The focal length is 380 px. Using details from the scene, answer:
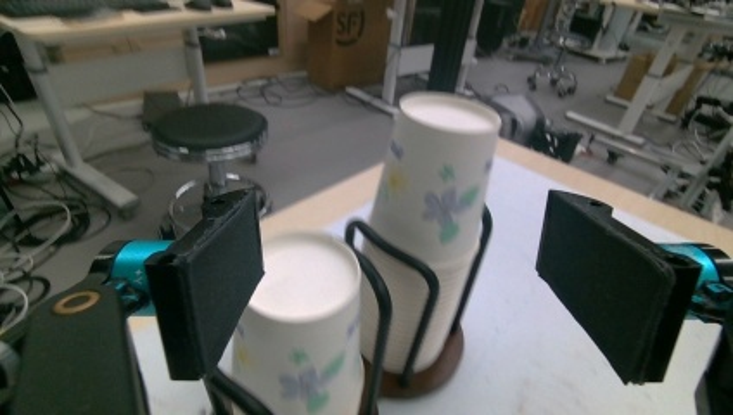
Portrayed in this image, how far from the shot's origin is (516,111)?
6.101 ft

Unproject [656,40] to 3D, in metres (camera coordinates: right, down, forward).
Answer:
(3.521, -2.029, 4.531)

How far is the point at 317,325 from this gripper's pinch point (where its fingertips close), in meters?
0.057

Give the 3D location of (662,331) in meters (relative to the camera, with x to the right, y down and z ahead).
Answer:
(0.053, 0.022, 0.067)

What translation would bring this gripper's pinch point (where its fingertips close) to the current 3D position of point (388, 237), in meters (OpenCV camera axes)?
(0.002, 0.010, 0.100)

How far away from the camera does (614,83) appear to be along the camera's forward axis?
10.995ft

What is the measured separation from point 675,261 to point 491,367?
261 mm

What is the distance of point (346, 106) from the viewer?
2.363 metres

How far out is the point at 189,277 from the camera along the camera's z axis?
6.6cm

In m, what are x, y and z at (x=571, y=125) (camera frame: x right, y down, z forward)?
(1.320, -0.529, 2.409)

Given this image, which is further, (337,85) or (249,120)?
(337,85)

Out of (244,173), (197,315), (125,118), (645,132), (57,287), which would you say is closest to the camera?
(197,315)

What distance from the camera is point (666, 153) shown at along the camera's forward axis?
217.8 cm

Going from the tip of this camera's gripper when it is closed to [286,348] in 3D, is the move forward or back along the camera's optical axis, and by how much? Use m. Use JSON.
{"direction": "forward", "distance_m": 0.033}

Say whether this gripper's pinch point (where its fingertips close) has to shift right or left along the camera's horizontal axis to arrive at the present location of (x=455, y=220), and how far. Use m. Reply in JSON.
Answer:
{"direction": "right", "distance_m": 0.038}

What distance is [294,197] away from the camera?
153.2 cm

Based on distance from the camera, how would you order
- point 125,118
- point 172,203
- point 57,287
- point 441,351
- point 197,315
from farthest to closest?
point 125,118, point 172,203, point 57,287, point 441,351, point 197,315

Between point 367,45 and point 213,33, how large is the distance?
956 millimetres

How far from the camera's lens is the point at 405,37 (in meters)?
2.170

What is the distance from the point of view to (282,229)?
0.437 metres

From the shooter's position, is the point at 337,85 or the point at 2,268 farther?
the point at 337,85

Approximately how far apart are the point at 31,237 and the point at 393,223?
4.885 ft

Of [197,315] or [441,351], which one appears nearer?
[197,315]

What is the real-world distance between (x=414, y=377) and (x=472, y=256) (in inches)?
4.17

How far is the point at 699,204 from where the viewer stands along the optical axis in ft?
4.987

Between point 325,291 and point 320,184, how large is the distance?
1493 mm

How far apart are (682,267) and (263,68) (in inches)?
108.71
